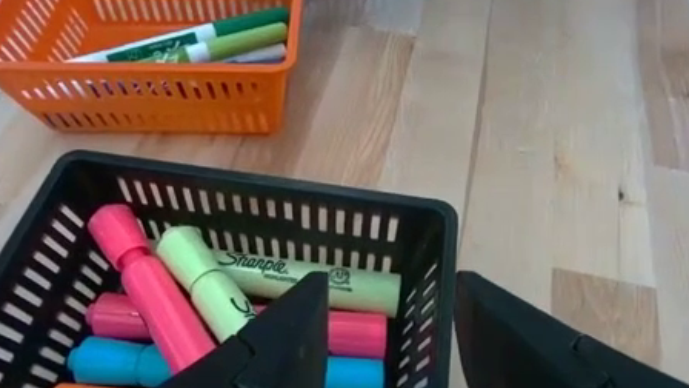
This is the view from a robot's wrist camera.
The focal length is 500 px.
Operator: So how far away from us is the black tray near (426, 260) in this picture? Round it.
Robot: 19 cm
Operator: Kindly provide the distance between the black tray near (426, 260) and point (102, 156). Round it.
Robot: 13 cm
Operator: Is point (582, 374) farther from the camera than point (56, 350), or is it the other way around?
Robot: point (56, 350)
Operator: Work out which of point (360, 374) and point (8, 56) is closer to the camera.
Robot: point (360, 374)
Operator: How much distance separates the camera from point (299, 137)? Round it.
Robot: 27 cm
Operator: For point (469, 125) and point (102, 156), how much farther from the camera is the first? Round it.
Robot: 8 cm
